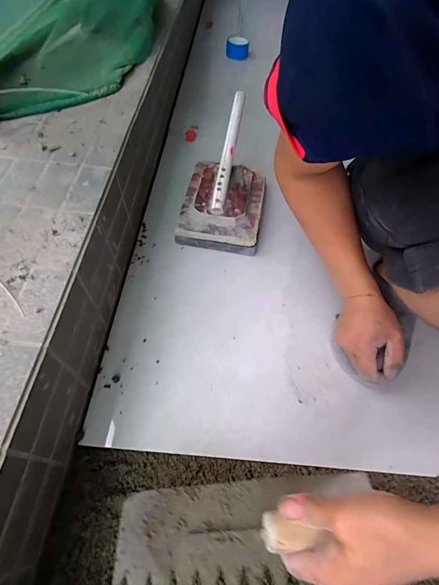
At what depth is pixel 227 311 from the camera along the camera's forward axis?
0.566 m

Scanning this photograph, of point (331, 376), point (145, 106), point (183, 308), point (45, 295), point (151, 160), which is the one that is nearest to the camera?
point (45, 295)

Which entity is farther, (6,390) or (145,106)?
(145,106)

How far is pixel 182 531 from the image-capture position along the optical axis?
1.112 ft

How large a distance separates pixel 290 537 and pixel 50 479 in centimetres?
27.8

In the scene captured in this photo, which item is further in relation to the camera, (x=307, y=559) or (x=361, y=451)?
(x=361, y=451)

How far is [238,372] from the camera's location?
0.505 m

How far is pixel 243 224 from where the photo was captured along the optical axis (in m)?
0.625

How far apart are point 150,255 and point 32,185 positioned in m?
0.224

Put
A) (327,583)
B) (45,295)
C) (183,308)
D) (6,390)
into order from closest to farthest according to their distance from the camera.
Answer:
(327,583) → (6,390) → (45,295) → (183,308)

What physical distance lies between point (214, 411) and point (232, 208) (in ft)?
1.226

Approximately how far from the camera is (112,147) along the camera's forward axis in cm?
53.1

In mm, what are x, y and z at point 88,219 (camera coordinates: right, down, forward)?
(-179, -100, 444)

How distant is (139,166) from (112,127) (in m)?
0.089

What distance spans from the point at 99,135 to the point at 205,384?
447 millimetres

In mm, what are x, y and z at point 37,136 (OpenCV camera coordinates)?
(-301, -257, 533)

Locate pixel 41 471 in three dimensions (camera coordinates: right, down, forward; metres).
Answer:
(-0.195, 0.196, 0.355)

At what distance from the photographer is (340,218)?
44.9 centimetres

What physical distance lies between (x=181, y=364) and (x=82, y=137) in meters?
0.408

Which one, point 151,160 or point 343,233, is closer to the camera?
point 343,233

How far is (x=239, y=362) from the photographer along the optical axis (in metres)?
0.515

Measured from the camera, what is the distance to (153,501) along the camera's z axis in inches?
14.04

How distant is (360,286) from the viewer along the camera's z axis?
18.41 inches
